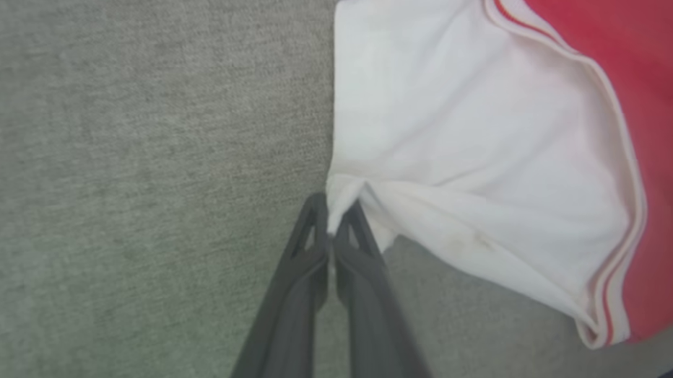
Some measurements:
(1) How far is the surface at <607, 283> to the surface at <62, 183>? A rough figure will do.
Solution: 0.19m.
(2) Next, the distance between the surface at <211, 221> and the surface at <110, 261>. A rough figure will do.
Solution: 0.03m.
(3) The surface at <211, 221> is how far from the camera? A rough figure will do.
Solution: 0.11m.
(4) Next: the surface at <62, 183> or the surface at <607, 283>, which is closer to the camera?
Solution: The surface at <62, 183>.
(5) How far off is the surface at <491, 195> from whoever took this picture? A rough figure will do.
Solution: 0.12m.
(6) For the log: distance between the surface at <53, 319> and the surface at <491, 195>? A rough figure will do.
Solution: 0.15m.
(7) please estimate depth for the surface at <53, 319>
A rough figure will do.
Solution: 0.11m.
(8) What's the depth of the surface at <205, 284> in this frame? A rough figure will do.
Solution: 0.11m.
